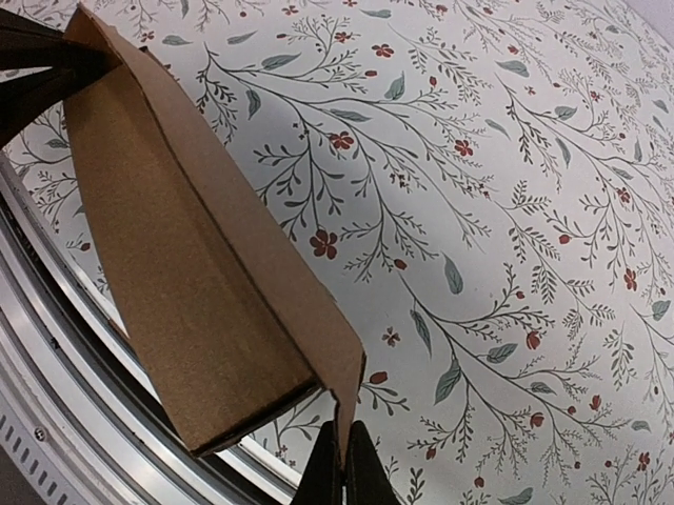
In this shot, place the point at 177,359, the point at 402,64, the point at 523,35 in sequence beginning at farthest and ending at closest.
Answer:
the point at 523,35, the point at 402,64, the point at 177,359

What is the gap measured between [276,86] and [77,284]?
0.210m

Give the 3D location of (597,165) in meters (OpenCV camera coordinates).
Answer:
(0.224, -0.073, 0.249)

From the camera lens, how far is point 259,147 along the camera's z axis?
23.3cm

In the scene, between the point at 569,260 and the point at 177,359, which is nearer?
the point at 177,359

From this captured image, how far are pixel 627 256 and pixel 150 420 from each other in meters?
0.378

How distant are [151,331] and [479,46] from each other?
32.5 centimetres

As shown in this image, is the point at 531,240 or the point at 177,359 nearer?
the point at 177,359

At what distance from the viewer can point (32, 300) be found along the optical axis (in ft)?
0.654

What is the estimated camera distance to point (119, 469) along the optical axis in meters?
0.176

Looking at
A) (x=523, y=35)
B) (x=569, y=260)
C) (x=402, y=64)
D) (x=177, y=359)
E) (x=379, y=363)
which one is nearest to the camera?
(x=177, y=359)

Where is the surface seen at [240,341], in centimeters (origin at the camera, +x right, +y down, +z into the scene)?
(-2.9, 2.8, 10.3)

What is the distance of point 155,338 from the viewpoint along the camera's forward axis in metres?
0.104

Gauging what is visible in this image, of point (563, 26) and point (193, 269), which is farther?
point (563, 26)

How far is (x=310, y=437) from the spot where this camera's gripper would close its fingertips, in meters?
0.116

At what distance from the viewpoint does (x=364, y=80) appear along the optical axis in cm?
25.1

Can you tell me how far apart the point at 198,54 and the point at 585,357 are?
38.3cm

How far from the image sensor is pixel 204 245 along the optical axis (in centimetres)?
11.4

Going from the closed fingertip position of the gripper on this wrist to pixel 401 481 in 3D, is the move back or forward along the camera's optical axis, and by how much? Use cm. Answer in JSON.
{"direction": "back", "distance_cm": 3.1}

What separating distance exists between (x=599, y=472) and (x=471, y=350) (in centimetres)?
16.5

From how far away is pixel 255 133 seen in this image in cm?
23.5

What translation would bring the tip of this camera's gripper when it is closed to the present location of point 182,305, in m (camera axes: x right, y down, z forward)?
(-0.051, -0.035, 0.014)

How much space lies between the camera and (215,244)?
0.114 m

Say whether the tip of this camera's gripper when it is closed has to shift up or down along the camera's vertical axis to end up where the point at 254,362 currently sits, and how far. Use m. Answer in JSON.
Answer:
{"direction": "up", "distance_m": 0.019}

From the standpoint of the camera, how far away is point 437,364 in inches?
8.14

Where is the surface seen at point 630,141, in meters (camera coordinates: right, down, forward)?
(0.287, -0.107, 0.260)

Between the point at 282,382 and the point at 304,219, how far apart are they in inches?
5.39
